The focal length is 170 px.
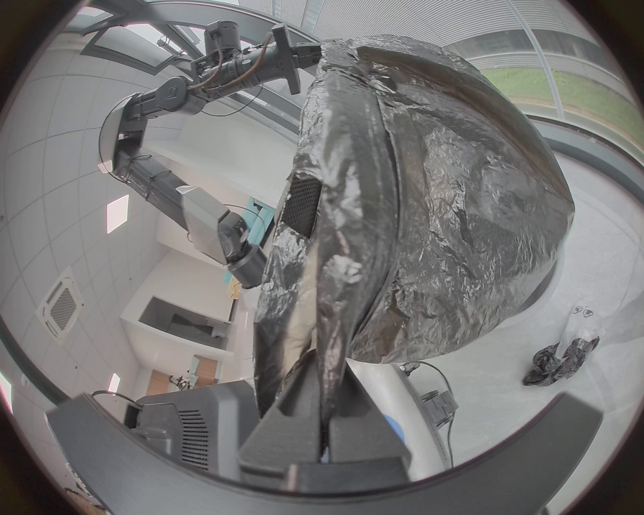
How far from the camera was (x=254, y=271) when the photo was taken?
1.126ft

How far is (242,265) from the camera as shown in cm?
32.9
